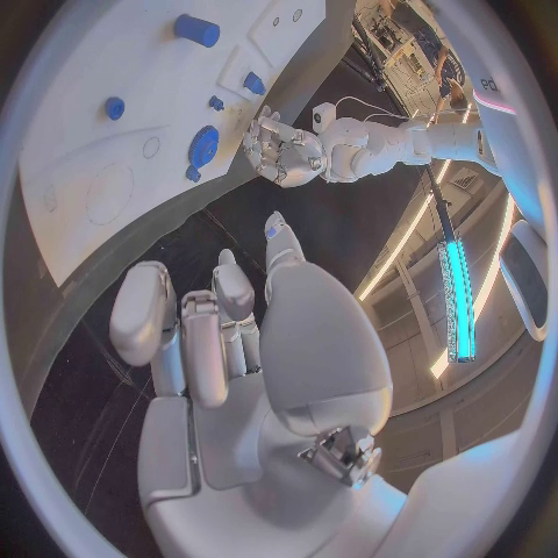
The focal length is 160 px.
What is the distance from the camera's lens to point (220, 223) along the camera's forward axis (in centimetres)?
100.2

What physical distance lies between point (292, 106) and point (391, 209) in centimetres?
94.1

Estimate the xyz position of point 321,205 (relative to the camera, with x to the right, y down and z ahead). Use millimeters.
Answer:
(305, -373, 933)

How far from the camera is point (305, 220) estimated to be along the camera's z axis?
97.5 cm

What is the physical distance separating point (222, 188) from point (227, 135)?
19.6 cm

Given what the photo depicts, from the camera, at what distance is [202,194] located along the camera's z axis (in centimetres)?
34.9

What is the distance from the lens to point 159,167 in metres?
0.16

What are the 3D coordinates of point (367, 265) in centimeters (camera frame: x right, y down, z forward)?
(75.1, -8.0, 111.6)

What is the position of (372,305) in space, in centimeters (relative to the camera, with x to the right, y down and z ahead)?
(194.2, 42.5, 270.2)

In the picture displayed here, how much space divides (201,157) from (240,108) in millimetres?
112

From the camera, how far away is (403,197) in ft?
2.81

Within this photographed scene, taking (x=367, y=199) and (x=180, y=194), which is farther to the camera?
(x=367, y=199)

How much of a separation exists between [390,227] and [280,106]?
1068 mm

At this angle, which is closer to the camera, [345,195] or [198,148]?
[198,148]

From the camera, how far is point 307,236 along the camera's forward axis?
1.02 m

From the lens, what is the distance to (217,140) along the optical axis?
0.22 meters

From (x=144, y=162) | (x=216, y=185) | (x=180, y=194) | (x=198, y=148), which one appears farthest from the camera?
(x=216, y=185)

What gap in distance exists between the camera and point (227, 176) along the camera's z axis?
1.360 ft

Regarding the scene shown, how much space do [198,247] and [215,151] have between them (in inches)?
27.64

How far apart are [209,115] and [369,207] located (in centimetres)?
108.8

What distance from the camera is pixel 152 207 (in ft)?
0.65

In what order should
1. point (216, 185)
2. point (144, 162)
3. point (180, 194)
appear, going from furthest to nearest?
1. point (216, 185)
2. point (180, 194)
3. point (144, 162)

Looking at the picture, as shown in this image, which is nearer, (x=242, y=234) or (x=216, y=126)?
(x=216, y=126)
